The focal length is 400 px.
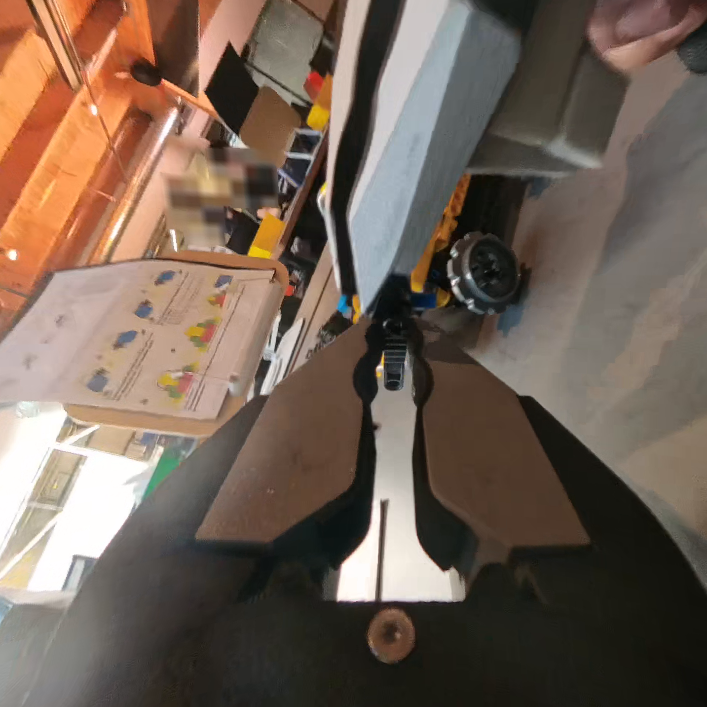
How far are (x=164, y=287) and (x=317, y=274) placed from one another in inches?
10.19

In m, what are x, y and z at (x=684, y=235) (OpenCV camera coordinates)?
(0.109, -0.038, 0.119)

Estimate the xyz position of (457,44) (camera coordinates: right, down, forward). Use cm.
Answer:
(1.8, -5.1, 6.5)

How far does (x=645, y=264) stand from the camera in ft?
0.42

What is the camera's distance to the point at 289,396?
0.318 ft

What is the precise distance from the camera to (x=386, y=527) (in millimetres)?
215

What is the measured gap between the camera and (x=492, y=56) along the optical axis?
2.65 inches

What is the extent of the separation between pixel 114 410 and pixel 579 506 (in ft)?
1.97

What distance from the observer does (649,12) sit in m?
0.10

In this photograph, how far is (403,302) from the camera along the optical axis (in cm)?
11.5

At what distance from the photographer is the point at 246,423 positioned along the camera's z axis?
90 mm

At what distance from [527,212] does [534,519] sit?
18.9 centimetres

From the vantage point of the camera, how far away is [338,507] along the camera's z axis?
0.229 feet

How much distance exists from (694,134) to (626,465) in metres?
0.12

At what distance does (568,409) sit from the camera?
0.444 feet

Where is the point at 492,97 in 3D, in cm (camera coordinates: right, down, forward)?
(2.6, -4.7, 7.2)
